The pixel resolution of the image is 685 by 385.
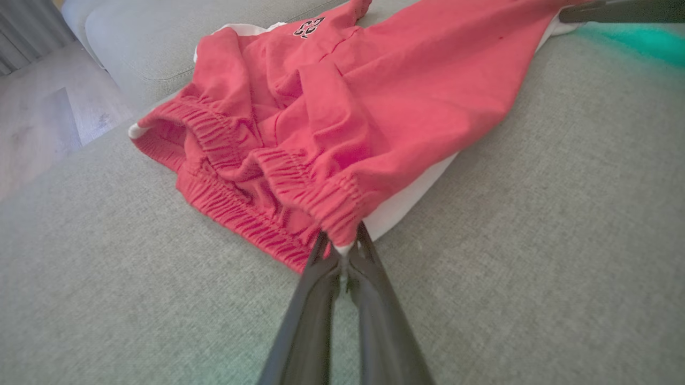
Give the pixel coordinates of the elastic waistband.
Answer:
(342, 214)

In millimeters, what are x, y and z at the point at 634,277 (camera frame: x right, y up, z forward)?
(120, -30, 100)

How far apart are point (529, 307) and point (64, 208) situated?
0.275m

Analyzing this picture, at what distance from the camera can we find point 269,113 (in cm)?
16.6

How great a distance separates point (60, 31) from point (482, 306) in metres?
3.566

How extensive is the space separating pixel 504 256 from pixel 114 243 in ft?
0.647

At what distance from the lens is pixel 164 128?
16.2 centimetres

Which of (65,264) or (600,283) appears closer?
(600,283)

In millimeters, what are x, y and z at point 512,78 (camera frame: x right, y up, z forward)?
(111, 82, 167)

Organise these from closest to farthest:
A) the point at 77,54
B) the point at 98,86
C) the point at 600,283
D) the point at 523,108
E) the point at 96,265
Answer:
the point at 600,283 → the point at 96,265 → the point at 523,108 → the point at 98,86 → the point at 77,54

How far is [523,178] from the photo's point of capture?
13.0cm

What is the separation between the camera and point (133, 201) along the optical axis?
0.524ft

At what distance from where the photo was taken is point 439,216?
12.3 cm

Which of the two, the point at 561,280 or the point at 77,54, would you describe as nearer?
the point at 561,280

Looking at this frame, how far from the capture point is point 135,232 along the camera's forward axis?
143mm

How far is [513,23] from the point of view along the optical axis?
0.642ft

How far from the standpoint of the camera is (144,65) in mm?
452

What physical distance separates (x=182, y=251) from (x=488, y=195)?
154 millimetres
